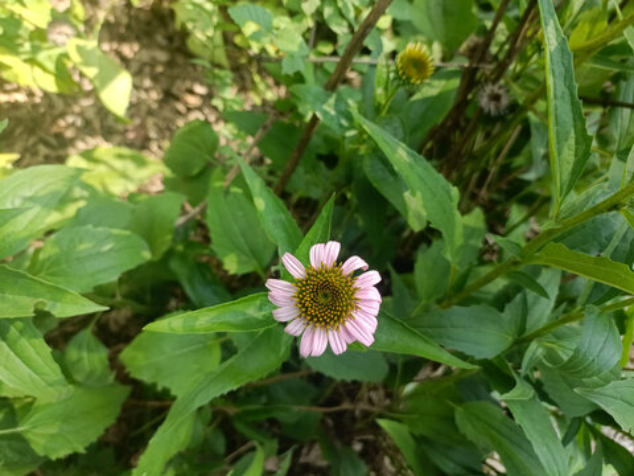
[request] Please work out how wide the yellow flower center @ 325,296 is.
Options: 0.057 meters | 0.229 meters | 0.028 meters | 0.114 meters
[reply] 0.028 meters
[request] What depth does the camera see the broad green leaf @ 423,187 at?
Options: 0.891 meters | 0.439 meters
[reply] 0.439 meters
